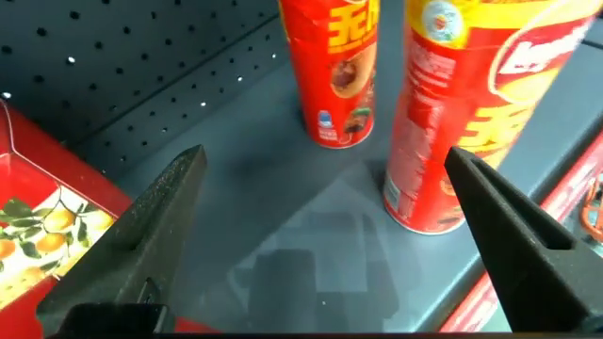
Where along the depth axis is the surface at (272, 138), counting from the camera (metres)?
about 0.31 m

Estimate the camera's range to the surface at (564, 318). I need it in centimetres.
about 7 cm

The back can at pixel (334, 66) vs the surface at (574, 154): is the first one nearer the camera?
yes

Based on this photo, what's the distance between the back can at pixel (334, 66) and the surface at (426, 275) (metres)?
about 0.16 m

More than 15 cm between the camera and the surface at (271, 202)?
yes

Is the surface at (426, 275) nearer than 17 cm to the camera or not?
no

